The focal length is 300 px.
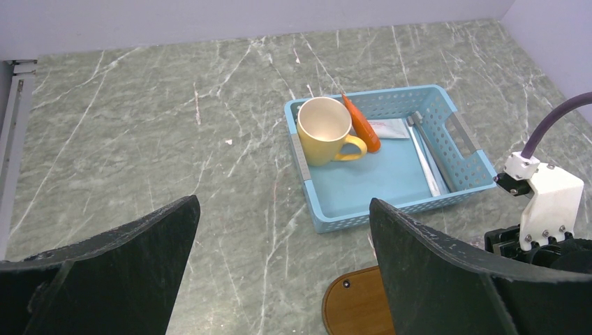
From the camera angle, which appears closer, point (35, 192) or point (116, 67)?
point (35, 192)

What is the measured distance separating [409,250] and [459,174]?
19.14 inches

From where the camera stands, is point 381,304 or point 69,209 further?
point 69,209

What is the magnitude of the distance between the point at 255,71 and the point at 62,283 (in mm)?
602

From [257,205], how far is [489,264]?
1.389 ft

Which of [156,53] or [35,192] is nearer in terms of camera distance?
[35,192]

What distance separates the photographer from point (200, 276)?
1.372 ft

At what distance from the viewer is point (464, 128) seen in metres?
0.495

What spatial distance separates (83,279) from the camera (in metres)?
0.070

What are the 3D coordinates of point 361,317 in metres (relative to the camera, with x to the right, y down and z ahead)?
(0.087, 0.194, 0.393)

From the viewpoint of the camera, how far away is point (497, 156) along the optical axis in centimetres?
58.6

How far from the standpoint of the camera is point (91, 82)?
558 millimetres

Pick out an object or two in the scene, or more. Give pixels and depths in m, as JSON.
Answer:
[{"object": "yellow mug", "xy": [323, 128], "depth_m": 0.463}, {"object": "white tube", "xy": [387, 127], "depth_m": 0.563}, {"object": "orange tube", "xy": [364, 125], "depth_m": 0.464}]

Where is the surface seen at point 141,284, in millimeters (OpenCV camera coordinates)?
(-49, 37, 96)

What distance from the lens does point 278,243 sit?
0.452 m

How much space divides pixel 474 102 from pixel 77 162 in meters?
0.774

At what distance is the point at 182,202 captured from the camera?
5.17 inches

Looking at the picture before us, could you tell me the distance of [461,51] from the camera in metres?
0.736
